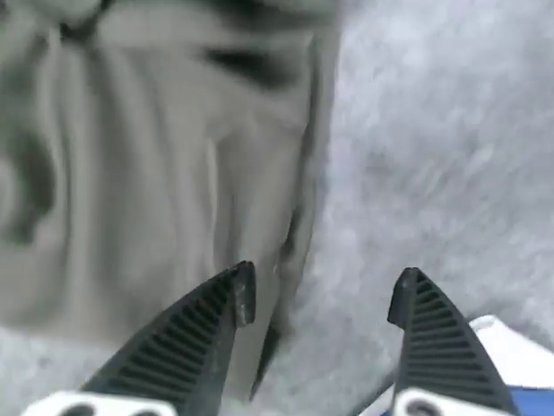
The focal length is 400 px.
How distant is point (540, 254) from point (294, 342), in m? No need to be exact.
Approximately 0.13 m.
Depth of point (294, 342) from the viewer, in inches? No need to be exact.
It's 8 in away.
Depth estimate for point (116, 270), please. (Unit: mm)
It's roughly 190 mm from the lens.
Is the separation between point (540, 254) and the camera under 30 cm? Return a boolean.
true
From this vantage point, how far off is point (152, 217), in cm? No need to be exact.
Its depth is about 18 cm.
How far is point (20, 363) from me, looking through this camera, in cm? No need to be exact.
It's about 21 cm away.
